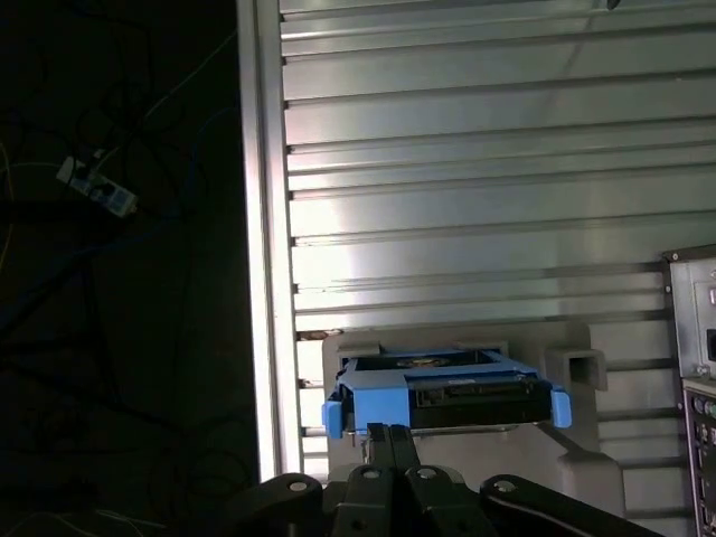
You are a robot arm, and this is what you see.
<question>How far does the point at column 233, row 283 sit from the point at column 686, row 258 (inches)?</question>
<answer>41.7</answer>
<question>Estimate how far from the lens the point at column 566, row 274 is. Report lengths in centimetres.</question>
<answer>36.4</answer>
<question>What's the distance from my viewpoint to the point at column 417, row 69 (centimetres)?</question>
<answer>37.7</answer>
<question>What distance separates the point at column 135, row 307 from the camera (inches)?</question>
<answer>47.6</answer>
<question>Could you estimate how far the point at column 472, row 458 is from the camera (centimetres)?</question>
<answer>35.2</answer>
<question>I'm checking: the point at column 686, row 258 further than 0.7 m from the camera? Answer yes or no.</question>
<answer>No</answer>
